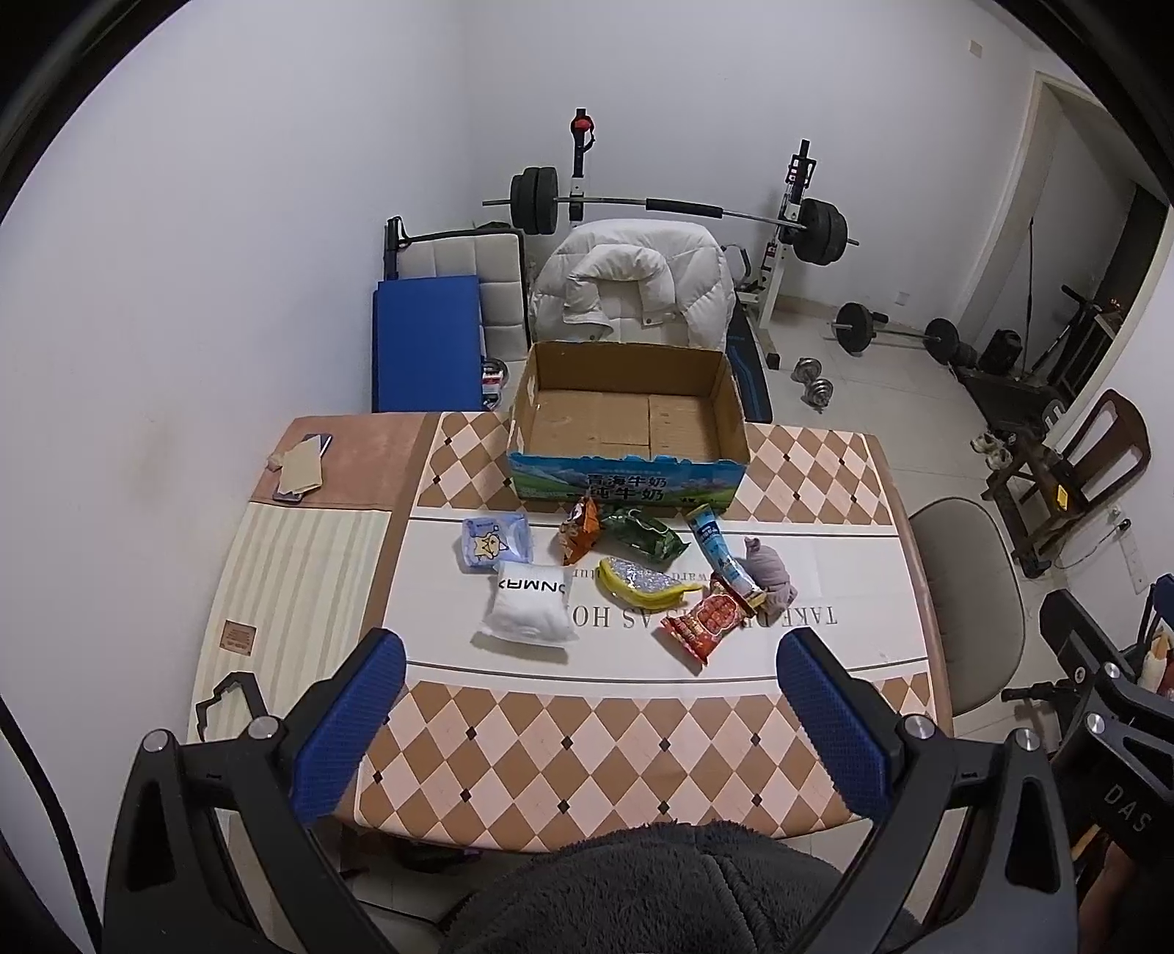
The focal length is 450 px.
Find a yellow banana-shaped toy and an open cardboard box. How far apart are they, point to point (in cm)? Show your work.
Yellow banana-shaped toy: pixel (646, 585), depth ≈ 56.2 cm
Open cardboard box: pixel (630, 410), depth ≈ 76.4 cm
Offset in the image plane ≈ 26.0 cm
Depth offset = 76.4 − 56.2 = 20.2 cm
Straight-line distance = √(offset in the image plane² + depth offset²) = √(26.0² + 20.2²) = 32.9 cm
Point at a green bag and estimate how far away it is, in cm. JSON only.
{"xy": [642, 535], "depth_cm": 59.1}
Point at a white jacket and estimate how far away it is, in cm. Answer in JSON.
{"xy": [630, 293], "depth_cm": 115.4}
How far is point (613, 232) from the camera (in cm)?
103.9
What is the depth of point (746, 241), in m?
1.927
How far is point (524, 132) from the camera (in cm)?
149.4
